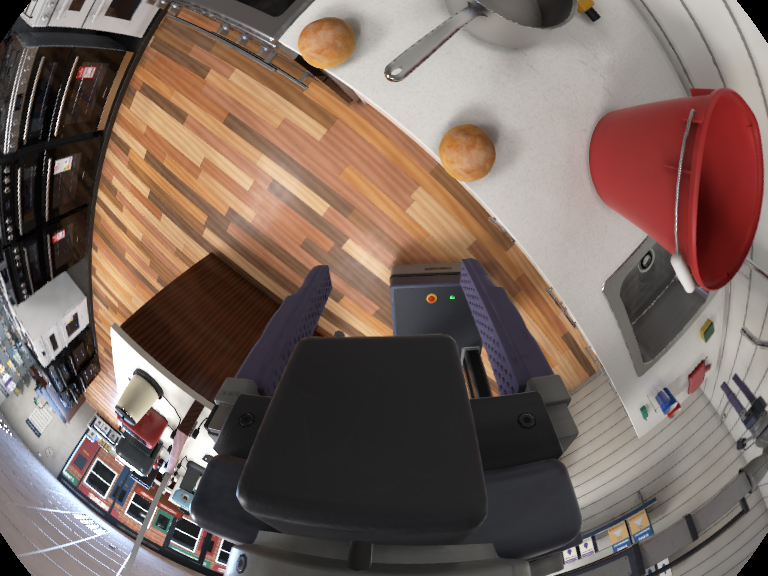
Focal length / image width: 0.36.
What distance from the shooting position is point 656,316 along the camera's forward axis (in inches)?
25.10

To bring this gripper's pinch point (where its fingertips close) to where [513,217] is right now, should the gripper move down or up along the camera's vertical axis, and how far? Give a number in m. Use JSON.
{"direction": "up", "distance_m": 0.113}

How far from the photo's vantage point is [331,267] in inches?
59.11

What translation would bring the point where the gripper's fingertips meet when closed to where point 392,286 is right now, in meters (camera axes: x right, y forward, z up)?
(0.032, 1.078, -0.002)

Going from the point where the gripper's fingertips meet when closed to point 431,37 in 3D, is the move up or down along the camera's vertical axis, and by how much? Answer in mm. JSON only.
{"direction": "up", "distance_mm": 273}

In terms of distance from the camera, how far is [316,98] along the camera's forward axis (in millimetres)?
1068

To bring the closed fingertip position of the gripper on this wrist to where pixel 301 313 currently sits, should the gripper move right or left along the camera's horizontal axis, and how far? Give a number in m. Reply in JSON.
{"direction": "left", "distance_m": 0.044}

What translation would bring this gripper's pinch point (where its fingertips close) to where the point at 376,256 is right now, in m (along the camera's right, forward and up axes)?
(-0.047, 1.288, 0.159)

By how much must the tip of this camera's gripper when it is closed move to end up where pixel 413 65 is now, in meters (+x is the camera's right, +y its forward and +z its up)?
(0.025, 0.059, 0.231)

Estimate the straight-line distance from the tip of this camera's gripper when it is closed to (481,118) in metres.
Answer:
0.347

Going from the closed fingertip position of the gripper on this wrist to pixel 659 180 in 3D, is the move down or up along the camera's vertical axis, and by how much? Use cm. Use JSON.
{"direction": "up", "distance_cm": 12.2}

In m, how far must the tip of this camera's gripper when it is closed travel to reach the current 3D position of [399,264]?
1.311

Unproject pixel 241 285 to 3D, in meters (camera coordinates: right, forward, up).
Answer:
(-0.861, 1.507, 0.015)

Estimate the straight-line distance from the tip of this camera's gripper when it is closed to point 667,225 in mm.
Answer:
358

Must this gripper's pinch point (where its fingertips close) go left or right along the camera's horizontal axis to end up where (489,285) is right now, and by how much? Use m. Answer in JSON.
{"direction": "right", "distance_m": 0.045}

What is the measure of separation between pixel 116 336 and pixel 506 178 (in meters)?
1.443

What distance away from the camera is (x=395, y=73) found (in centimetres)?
32.7

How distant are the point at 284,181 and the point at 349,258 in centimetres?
54.2

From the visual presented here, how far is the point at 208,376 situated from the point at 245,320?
427 mm

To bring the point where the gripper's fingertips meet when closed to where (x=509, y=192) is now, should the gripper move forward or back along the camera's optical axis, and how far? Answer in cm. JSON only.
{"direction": "forward", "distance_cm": 23.8}
